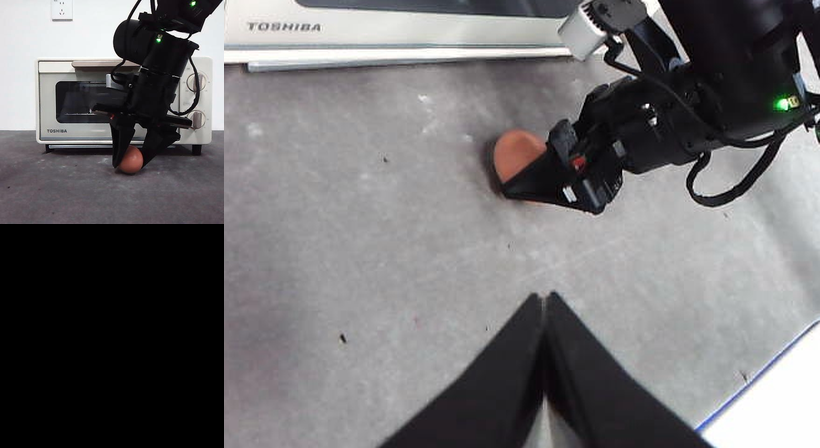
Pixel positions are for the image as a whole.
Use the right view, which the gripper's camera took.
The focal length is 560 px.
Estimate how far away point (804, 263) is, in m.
0.602
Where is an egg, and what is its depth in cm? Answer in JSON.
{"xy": [512, 155], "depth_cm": 40.7}
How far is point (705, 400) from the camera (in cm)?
42.7
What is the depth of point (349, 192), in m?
0.352
